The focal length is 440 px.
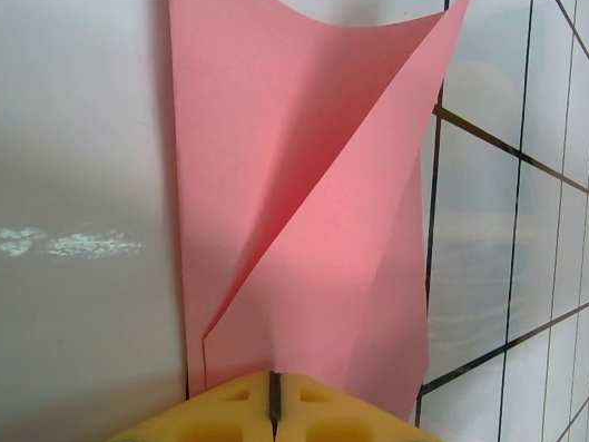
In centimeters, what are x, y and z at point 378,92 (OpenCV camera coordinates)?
(2.3, -3.5, 12.4)

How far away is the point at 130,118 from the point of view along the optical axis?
71 millimetres

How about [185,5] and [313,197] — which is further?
[313,197]

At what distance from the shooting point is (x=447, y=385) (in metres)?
0.176

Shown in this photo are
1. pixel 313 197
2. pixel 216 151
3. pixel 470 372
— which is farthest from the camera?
pixel 470 372

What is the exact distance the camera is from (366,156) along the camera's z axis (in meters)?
0.121

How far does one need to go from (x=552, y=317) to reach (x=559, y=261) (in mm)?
40

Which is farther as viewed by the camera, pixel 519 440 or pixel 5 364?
pixel 519 440

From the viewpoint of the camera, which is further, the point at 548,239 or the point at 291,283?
the point at 548,239

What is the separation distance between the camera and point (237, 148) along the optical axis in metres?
0.087

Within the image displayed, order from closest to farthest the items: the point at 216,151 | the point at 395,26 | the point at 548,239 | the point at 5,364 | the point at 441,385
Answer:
the point at 5,364 → the point at 216,151 → the point at 395,26 → the point at 441,385 → the point at 548,239

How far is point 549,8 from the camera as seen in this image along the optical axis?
26.0 centimetres

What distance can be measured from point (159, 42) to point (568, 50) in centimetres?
31.5

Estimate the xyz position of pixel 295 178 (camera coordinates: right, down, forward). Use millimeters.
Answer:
(0, -10, 100)

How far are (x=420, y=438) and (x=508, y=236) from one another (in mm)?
182

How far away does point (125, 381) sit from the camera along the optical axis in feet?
0.234

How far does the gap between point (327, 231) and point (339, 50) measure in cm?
4.4

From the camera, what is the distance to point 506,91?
21.1 cm

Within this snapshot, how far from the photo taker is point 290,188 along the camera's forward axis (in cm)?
9.9

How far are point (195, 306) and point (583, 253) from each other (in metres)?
0.403

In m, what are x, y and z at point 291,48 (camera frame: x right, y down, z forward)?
(-0.001, -0.038, 0.097)

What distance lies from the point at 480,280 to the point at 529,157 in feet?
0.294

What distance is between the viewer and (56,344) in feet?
0.205
